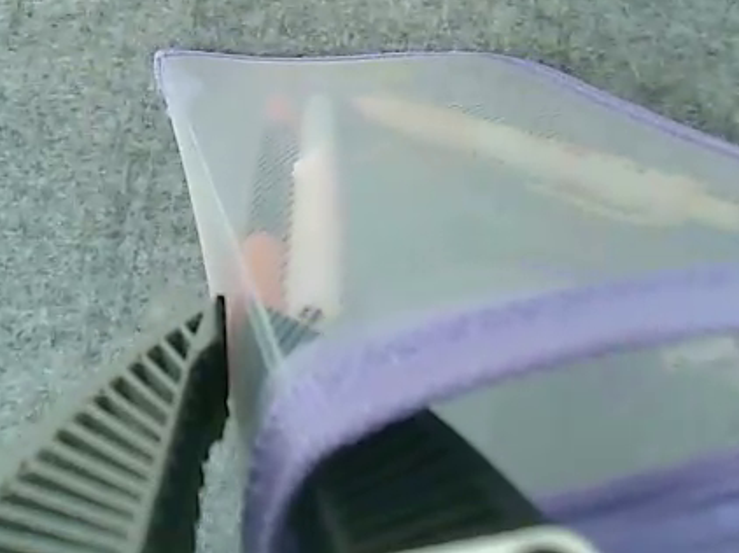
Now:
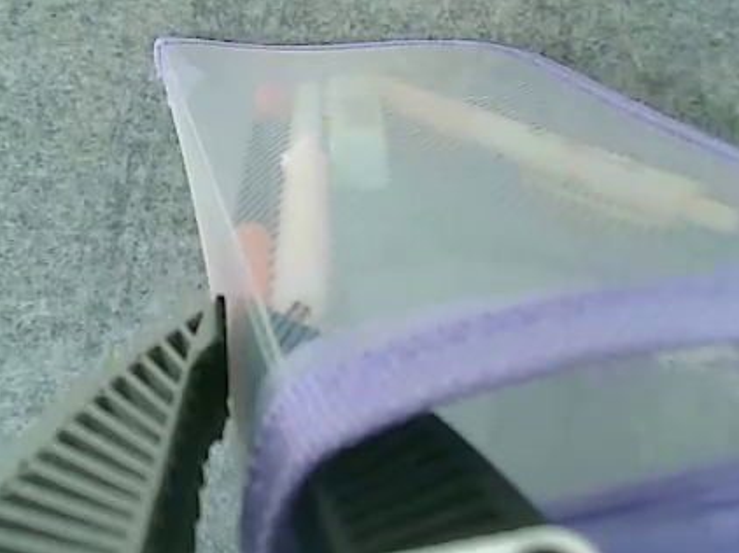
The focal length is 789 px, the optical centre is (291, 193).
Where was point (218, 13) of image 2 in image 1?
[217, 23]
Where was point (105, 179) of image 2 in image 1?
[106, 188]
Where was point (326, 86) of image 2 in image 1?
[325, 95]
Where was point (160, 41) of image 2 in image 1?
[159, 52]
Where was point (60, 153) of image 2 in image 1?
[61, 162]
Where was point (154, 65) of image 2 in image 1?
[154, 76]
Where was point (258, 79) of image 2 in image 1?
[257, 89]
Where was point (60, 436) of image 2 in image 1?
on the gripper
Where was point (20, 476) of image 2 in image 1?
on the gripper
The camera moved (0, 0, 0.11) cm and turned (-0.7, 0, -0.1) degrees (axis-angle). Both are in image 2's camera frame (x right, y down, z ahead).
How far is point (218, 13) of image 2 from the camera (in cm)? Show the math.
Match in image 1: (217, 23)
Lens distortion: small
Without the rotation = (217, 23) rotated by (0.7, 0, 0.1) degrees = (217, 13)
Disparity in x = 217 - 218 = -1 px, too small to triangulate
Estimated depth ≈ 29.6 cm
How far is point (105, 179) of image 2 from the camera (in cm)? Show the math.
Match in image 1: (106, 188)
Lens distortion: small
Without the rotation = (106, 188) rotated by (0.7, 0, 0.1) degrees = (106, 178)
Disparity in x = 106 - 105 = 1 px, too small to triangulate
Estimated depth ≈ 28.4 cm
